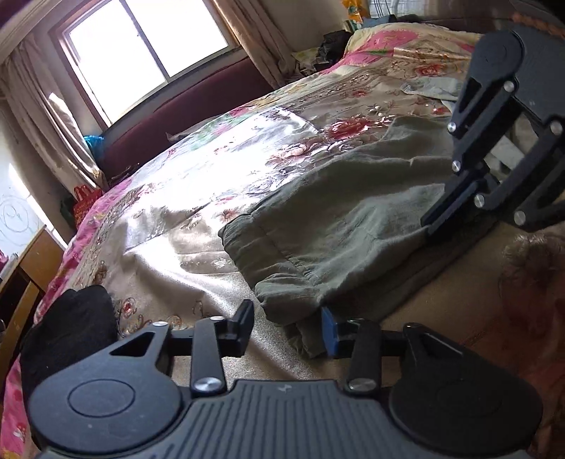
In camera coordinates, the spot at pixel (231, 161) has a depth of 21.4 in.
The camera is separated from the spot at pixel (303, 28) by 68.8 in.
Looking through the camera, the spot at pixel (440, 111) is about 14.1 in away.
